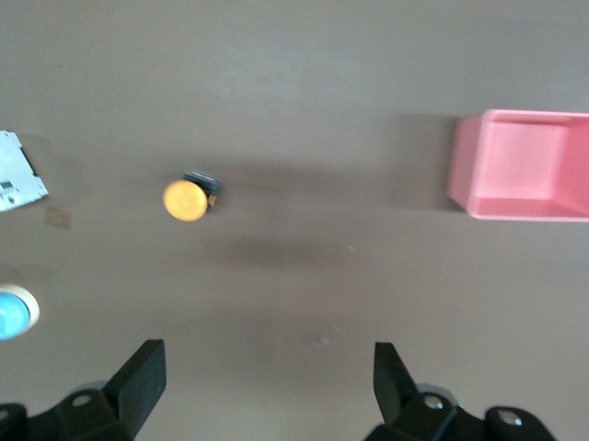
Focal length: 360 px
[INFO] the yellow button at pixel (185, 197) breadth: 4.2 cm.
[INFO] the yellow button at pixel (185, 197) distance from viewpoint: 34.2 cm.
